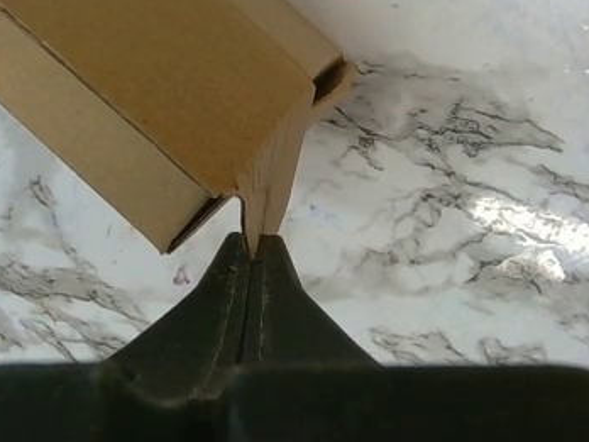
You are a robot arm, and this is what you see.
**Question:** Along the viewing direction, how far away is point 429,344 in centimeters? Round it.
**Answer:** Roughly 26 centimeters from the viewpoint.

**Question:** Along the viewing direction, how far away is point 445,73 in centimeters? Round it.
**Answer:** Roughly 23 centimeters from the viewpoint.

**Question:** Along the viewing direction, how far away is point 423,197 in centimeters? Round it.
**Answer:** Roughly 24 centimeters from the viewpoint.

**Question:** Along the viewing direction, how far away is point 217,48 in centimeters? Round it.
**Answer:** Roughly 15 centimeters from the viewpoint.

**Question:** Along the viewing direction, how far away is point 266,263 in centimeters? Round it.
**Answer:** Roughly 12 centimeters from the viewpoint.

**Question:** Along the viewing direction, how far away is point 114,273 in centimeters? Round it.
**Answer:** Roughly 28 centimeters from the viewpoint.

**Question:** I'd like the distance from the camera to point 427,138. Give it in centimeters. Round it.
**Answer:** It's roughly 24 centimeters from the lens.

